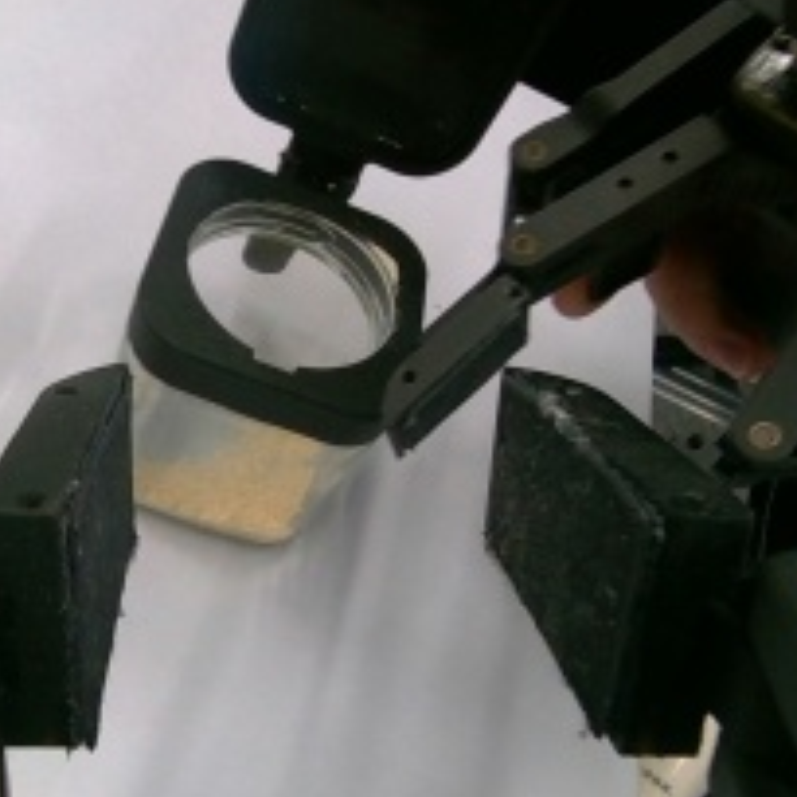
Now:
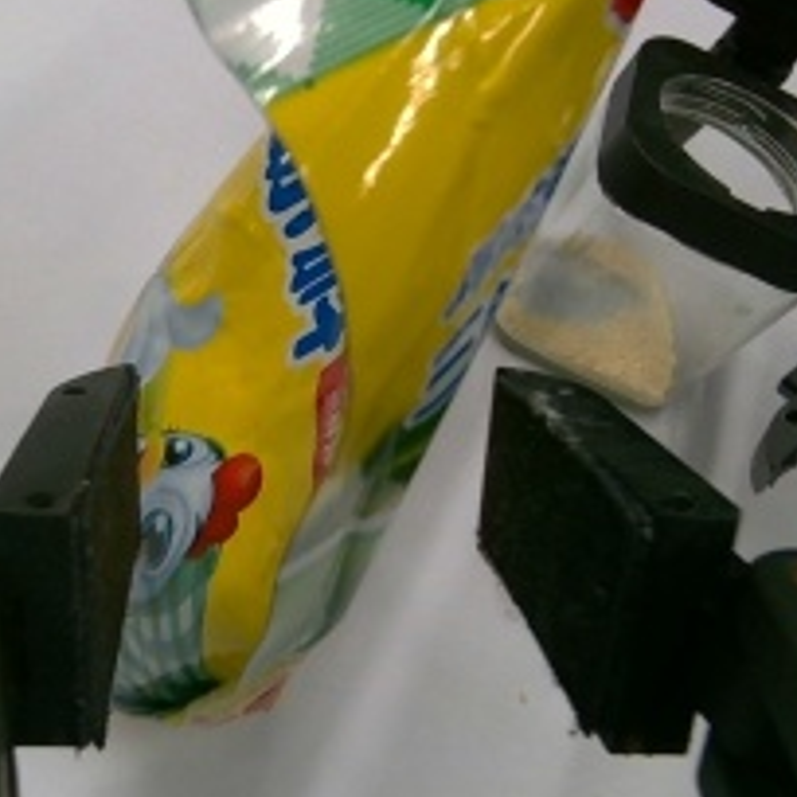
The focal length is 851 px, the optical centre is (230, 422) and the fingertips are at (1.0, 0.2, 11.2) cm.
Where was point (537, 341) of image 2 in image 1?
[149, 488]
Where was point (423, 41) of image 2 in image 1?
out of view
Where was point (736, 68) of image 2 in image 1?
[299, 184]
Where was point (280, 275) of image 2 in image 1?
out of view
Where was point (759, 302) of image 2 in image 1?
[335, 449]
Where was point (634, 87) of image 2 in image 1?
[168, 233]
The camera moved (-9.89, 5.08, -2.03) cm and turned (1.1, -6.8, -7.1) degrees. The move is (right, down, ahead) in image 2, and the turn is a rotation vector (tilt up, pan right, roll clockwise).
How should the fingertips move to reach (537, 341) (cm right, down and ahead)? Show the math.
Match in image 1: (149, 488)
Lens distortion: small
Without the rotation = (149, 488) rotated by (-1.1, 6.8, 7.1) degrees = (241, 500)
Shift in x = 241 − 537 = -296 px
Pixels from centre = 241 − 230 = 11 px
Depth = (focal length × move right − pixels from centre × move ahead) / shift = (851 × (-9.89) − 11 × (-2.03)) / (-296) = (-8416.39 − (-22.33)) / (-296) = -8394.06 / (-296) = 28.4 cm
Right of the camera = (x − centre x) × depth / focal length = (537 − 230) × 28.4 / 851 = 10.2 cm
Down from the camera = (y − centre y) × depth / focal length = (341 − 422) × 28.4 / 851 = -2.7 cm
From the fingertips = (right, down, depth) − fingertips = (10.2, -2.7, 28.4) − (1.0, 0.2, 11.2) = (9.2, -2.9, 17.2) cm
Between the fingers? no
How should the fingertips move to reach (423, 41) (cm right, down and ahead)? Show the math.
Match in image 1: out of view, so can't triangulate
Estimated depth ≈ 9.4 cm
Right of the camera = (x − centre x) × depth / focal length = (423 − 230) × 9.4 / 851 = 2.1 cm
Down from the camera = (y − centre y) × depth / focal length = (41 − 422) × 9.4 / 851 = -4.2 cm
From the fingertips = (right, down, depth) − fingertips = (2.1, -4.2, 9.4) − (1.0, 0.2, 11.2) = (1.1, -4.4, -1.8) cm
Between the fingers? no
